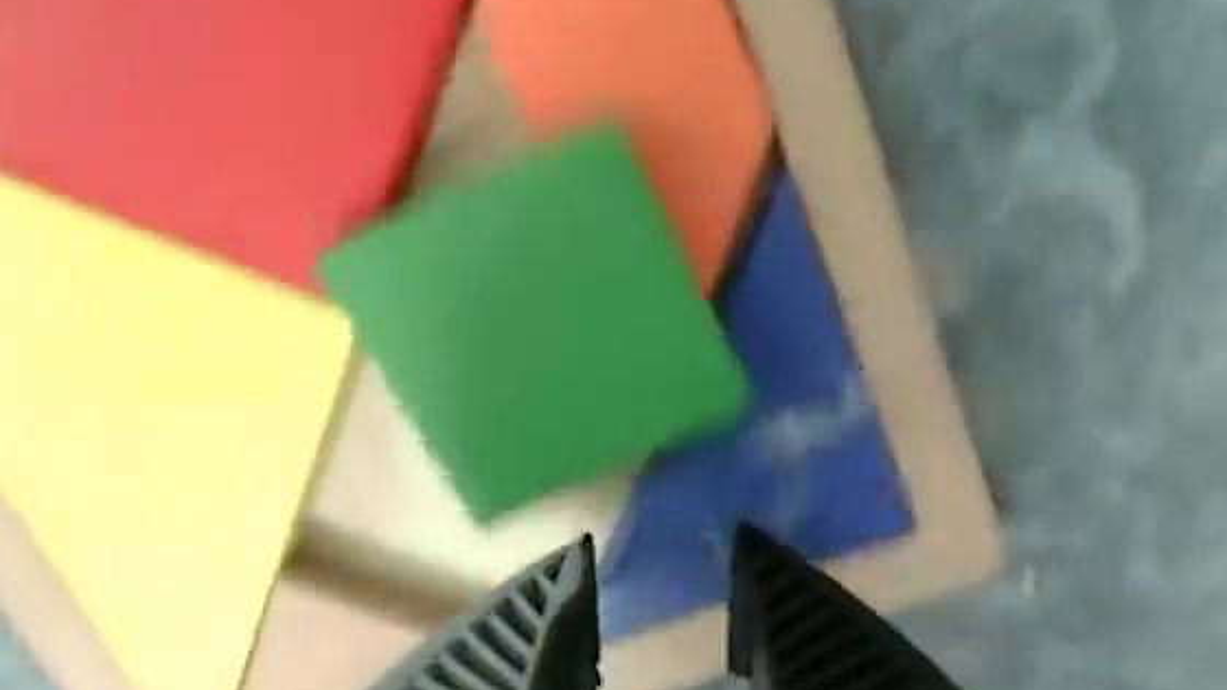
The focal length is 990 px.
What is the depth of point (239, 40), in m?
0.105
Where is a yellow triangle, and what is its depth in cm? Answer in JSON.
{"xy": [132, 463], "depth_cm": 11.9}
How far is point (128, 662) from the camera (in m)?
0.127
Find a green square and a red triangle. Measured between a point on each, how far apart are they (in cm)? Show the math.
Green square: pixel (526, 320), depth ≈ 10.7 cm
Red triangle: pixel (220, 69), depth ≈ 10.5 cm
Gap in the image plane ≈ 4.2 cm
Depth gap = 10.7 - 10.5 = 0.2 cm
Total distance = √(gap in the image plane² + depth gap²) = √(4.2² + 0.2²) = 4.2 cm
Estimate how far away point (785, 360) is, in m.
0.120
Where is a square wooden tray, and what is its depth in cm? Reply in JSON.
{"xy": [859, 211], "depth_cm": 11.4}
